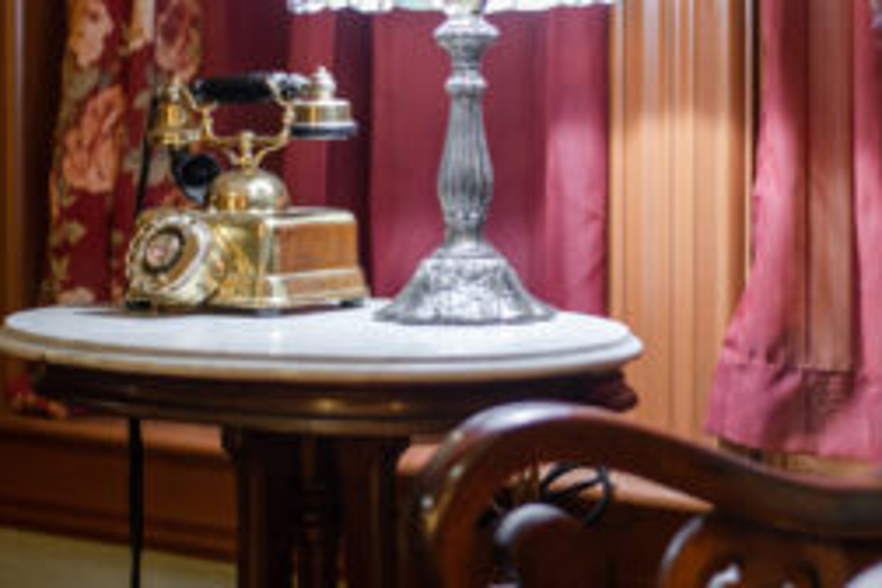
Query: what is distance of the antique rotary telephone to the camera
Report lengths in meters. Tell me briefly.
Result: Roughly 2.27 meters from the viewpoint.
Query: Depth to the lamp base, please. Report lengths in meters. Tell me briefly.
Result: Somewhere near 2.17 meters.
Query: What distance is the lamp stem from the camera at (meters)? Tell me briefly.
Result: Around 2.21 meters.
Query: What depth would a depth sensor at the camera report for the point at column 537, row 134 (meters)? Tell me briefly.
Result: Roughly 2.53 meters.
